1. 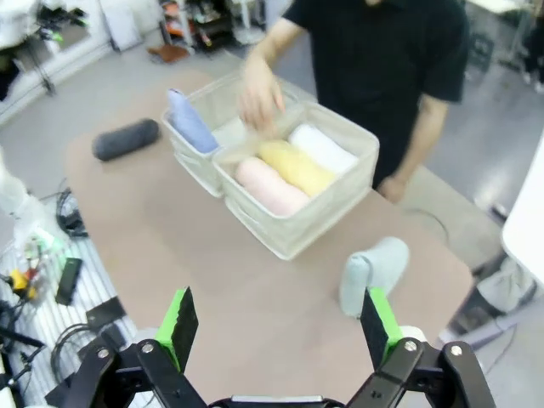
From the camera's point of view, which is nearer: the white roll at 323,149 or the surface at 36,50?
The white roll at 323,149
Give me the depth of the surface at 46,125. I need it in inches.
100.8 inches
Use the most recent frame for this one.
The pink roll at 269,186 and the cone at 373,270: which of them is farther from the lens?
The pink roll
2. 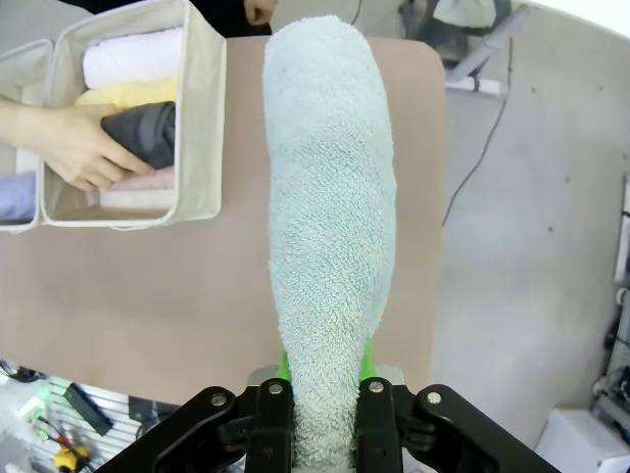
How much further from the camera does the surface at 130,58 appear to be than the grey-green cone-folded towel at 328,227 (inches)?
12.4 inches
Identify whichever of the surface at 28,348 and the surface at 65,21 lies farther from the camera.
The surface at 65,21
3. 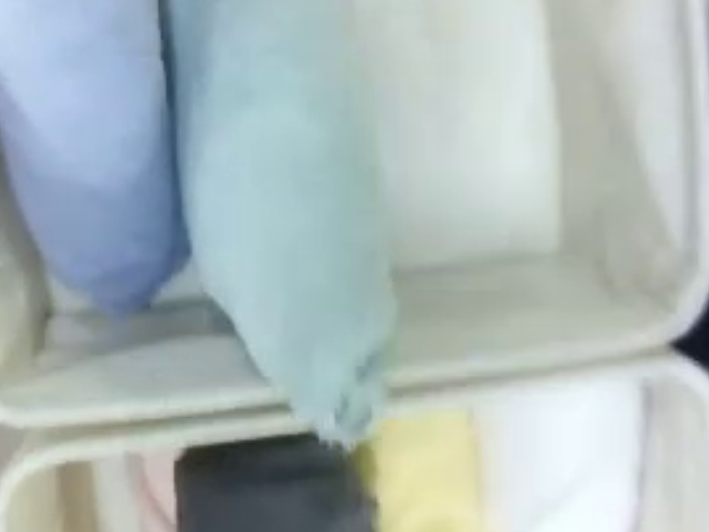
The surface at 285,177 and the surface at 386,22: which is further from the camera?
The surface at 386,22
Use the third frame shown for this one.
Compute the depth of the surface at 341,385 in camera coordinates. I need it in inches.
10.1 inches
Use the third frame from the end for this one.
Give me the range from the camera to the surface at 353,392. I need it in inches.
18.3 inches
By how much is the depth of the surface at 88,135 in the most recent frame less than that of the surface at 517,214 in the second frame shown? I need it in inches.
42.0 inches
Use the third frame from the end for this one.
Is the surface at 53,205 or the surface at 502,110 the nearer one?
The surface at 53,205
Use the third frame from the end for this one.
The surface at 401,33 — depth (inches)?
20.5 inches
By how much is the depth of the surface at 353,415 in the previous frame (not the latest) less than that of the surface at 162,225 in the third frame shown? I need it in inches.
11.7 inches
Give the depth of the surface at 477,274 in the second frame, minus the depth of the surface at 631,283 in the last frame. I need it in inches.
41.4 inches
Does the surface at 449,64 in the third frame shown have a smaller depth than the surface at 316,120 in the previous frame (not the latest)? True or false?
False
